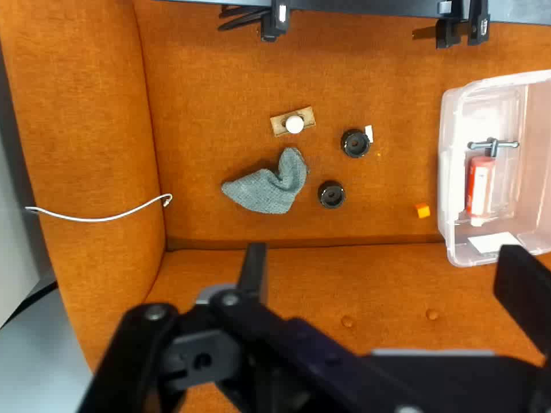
**need distance point <476, 274> to the orange sofa at <209, 103>**
30.1 in.

**need distance point <86, 162> to point <43, 383>**
20.0 in.

**need distance point <205, 126> to point <498, 190>**
30.9 in.

